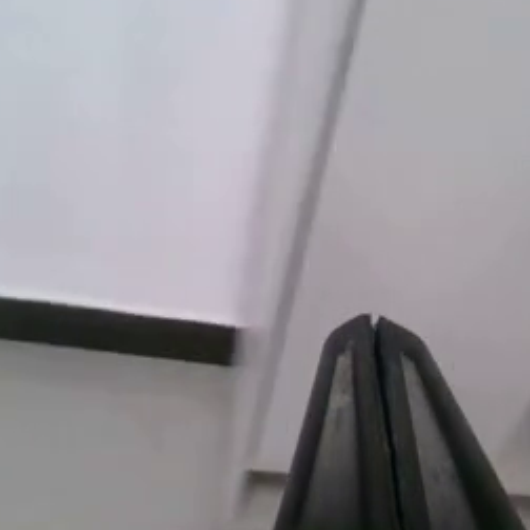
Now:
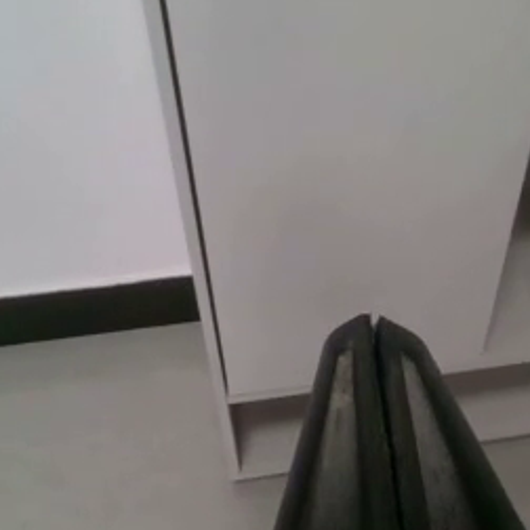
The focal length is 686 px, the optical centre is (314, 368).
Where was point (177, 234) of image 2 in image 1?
[231, 290]
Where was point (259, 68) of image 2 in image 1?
[387, 236]
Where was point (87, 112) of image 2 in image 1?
[188, 170]
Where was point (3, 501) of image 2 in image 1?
[9, 498]
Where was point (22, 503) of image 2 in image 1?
[27, 505]
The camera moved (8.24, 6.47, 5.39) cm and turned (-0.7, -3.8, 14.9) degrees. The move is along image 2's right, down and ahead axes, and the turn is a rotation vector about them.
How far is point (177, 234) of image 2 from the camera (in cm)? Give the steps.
In image 1: (231, 290)
Lens distortion: small
With the camera's turn undone = (231, 290) rotated by (0.7, 3.8, -14.9) degrees = (258, 300)
Parallax in x = 258 - 177 = 81 px
Pixels from centre = 258 - 314 = -56 px
Depth = (focal length · move right - pixels from centre · move ahead) / parallax = (686 · 8.24 - (-56) · 5.39) / 81 = (5652.64 - (-301.84)) / 81 = 5954.48 / 81 = 73.5 cm
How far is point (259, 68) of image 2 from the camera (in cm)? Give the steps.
In image 1: (387, 236)
Lens distortion: small
With the camera's turn undone = (387, 236) rotated by (0.7, 3.8, -14.9) degrees = (395, 206)
Parallax in y = 206 - 68 = 138 px
Pixels from centre = 206 - 368 = -162 px
Depth = (focal length · move down - pixels from centre · move ahead) / parallax = (686 · 6.47 - (-162) · 5.39) / 138 = (4438.42 - (-873.18)) / 138 = 5311.6 / 138 = 38.5 cm
